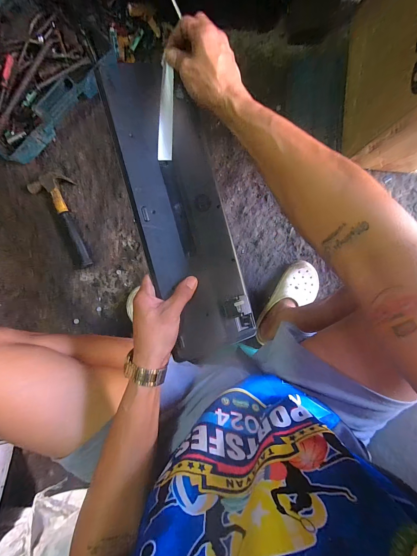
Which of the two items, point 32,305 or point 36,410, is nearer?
point 36,410

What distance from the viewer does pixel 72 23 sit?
651 millimetres

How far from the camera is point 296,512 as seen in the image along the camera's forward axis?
207 millimetres

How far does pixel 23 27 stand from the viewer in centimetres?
62.7

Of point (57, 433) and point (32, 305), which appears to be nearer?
point (57, 433)

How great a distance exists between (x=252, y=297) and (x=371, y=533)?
22.79 inches

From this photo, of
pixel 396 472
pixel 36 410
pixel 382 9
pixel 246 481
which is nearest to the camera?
pixel 246 481

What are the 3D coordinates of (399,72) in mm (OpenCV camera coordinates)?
(387, -415, 508)

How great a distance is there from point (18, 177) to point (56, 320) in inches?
16.69

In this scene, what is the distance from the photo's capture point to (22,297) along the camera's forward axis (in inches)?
28.98

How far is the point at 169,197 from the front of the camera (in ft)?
1.174

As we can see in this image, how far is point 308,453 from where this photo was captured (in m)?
0.254

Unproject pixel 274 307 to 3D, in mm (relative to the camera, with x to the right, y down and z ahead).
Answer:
(175, 78, 665)

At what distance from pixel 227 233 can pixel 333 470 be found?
297mm

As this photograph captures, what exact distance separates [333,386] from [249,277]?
15.81 inches

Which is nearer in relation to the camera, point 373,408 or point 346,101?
point 373,408

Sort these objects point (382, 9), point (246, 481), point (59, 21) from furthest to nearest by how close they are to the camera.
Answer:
point (59, 21) → point (382, 9) → point (246, 481)

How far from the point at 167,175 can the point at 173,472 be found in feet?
1.213

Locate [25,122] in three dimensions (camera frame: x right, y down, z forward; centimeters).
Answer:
(-49.6, -42.1, 67.9)

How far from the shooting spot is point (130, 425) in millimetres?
312

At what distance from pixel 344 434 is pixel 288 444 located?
15.0cm

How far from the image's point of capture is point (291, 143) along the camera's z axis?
0.867 ft

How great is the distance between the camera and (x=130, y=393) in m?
0.321
